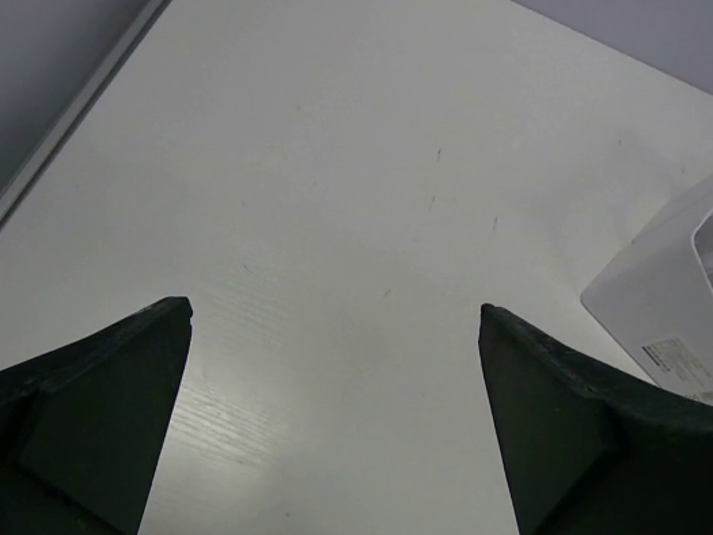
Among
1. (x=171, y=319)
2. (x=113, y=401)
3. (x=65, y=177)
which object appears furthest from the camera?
(x=65, y=177)

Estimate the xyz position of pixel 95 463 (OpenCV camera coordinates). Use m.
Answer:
(-0.048, 0.036, 0.098)

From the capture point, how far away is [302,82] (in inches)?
19.88

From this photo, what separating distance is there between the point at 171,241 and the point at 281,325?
0.356 feet

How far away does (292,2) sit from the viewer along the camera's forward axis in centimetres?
54.1

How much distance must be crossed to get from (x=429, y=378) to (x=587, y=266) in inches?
7.94

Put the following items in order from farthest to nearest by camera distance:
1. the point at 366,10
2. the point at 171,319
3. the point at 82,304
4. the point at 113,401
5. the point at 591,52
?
the point at 591,52
the point at 366,10
the point at 82,304
the point at 171,319
the point at 113,401

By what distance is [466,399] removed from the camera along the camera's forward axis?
428 millimetres

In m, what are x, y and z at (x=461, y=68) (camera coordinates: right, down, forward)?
(0.112, -0.213, 0.565)

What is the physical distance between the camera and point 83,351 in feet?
0.337

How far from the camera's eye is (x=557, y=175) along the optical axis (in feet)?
1.777

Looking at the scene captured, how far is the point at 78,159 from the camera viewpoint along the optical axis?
1.380 feet

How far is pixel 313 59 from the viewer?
0.519 metres

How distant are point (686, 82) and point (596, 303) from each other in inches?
14.91

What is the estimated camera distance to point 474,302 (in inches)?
18.20

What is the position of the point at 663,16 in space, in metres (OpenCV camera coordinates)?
(0.352, -0.287, 0.600)

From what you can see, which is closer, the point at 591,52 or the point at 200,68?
the point at 200,68

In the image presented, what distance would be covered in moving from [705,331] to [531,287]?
0.137 metres

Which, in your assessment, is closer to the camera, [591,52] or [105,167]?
[105,167]

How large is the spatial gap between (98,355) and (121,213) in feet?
1.134

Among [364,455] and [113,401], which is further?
[364,455]

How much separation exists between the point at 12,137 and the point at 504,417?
0.469 m

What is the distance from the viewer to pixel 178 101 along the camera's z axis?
46.3 centimetres
